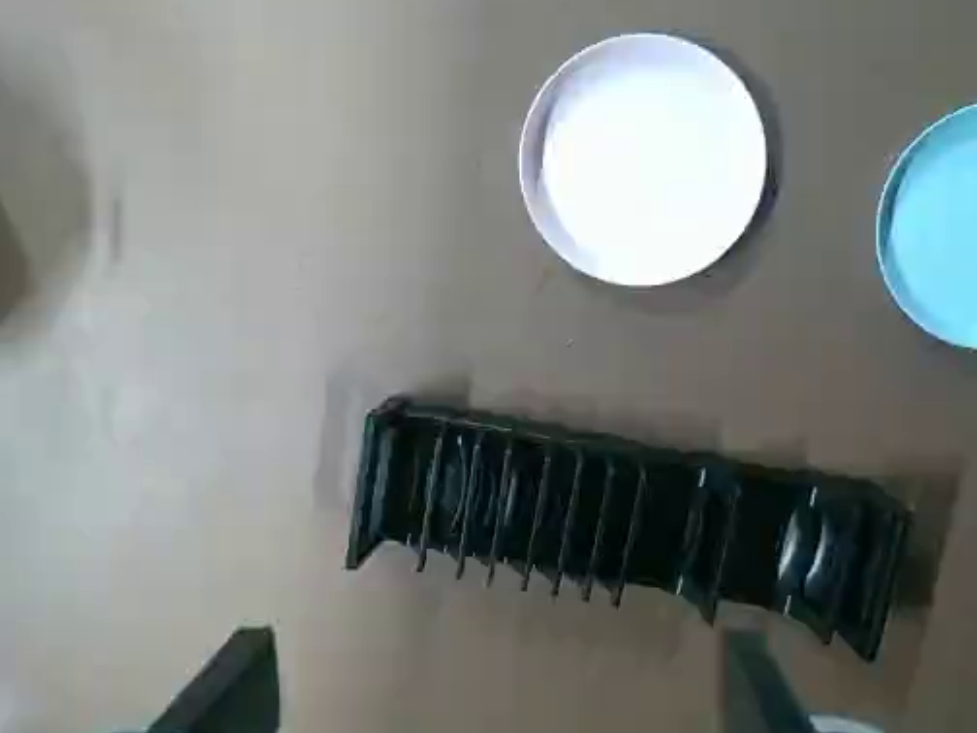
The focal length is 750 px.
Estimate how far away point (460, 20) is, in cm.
57.5
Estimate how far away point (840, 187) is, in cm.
57.8
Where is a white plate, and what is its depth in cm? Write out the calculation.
Location: (644, 138)
Endpoints: (643, 33), (643, 286)
Size in pixels = 286 - 33 = 253 px
Actual size ≈ 18.9 cm
Depth = focal length × actual size / size in pixels = 750 × 18.9 / 253 = 56.0 cm
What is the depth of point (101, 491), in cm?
63.8
